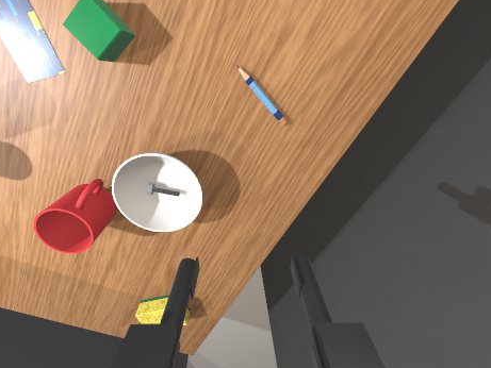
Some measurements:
- How far up or down in the gripper frame must the TCP shift to be aligned with the card at (x=23, y=36)? I need it in mm.
= up by 156
- How far to the side of the end effector does the pencil at (x=263, y=97) lie? I need it in mm.
= right by 28
- Distance of the bolt at (x=161, y=190) from the gripper fingertips? I need it in mm. Digits only.
= 253
- How distant is the block at (x=98, y=28) from the gripper fingertips? I need it in mm. Digits only.
= 289
- How far apart are the jaw tips and the sponge at (x=154, y=311)? I need it in mm. Digits only.
= 408
- How much does the wrist need to advance for the fingertips to be even with the mug at (x=69, y=227)? I need it in mm. Digits only.
= 188
- How far is the pencil at (x=263, y=97) from the tool's pointing line, up or down, in the wrist camera image? I need it in mm.
= up by 86
- Left or right: where is the mug at (x=69, y=227) relative to the jaws?
= left
